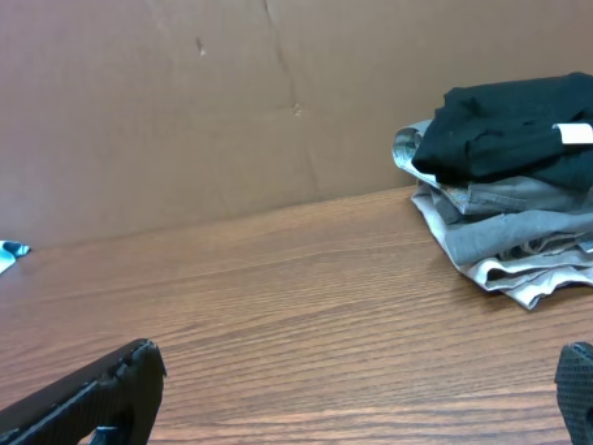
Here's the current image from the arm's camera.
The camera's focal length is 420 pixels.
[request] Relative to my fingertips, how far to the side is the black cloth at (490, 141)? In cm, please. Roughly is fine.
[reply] To line the gripper up with the black cloth at (490, 141), it needs to move 11 centimeters to the right.
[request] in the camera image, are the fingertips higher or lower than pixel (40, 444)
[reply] The fingertips are higher in the camera image.
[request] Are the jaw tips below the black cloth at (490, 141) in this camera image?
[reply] Yes.
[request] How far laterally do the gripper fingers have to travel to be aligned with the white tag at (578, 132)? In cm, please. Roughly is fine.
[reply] To line the gripper up with the white tag at (578, 132), it needs to move 18 centimeters to the right.
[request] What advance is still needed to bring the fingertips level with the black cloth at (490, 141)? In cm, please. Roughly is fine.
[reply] Looking down the gripper's axis, the fingertips are behind the black cloth at (490, 141) by 29 centimeters.
